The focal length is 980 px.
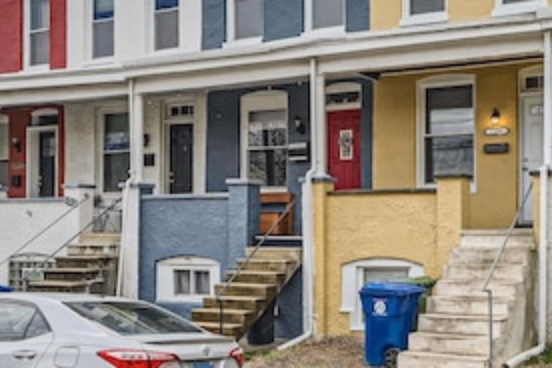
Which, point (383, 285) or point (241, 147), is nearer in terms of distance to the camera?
point (383, 285)

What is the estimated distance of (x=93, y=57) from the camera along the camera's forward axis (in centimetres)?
1971

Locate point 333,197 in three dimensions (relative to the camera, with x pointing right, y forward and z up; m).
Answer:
(0.86, 14.72, -0.19)

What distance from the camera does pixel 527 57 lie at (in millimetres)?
13664

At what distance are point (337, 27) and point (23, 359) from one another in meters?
9.79

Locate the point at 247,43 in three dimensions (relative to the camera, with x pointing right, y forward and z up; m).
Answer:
(-0.51, 17.62, 2.53)

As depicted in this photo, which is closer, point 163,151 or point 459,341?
point 459,341

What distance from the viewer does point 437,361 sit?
11.3 metres

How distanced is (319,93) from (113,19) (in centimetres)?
623

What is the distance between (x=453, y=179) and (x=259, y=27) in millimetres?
5675

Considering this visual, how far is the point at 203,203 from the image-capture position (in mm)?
16274

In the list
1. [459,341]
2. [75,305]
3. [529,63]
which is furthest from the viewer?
[529,63]

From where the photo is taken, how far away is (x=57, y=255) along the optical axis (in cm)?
1793

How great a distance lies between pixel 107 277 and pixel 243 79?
4.14 metres

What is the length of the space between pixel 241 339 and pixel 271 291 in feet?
2.77

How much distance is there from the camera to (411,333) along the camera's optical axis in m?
12.0

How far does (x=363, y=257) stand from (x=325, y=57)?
10.1 feet

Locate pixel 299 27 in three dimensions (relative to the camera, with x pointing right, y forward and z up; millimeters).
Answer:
(404, 16990, 2735)

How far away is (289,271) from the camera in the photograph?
14915 millimetres

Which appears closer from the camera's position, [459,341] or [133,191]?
[459,341]

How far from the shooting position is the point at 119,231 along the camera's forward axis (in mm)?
18429

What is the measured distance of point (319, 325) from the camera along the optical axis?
48.3 ft

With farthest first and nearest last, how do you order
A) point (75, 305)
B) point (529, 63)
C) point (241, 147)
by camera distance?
point (241, 147)
point (529, 63)
point (75, 305)
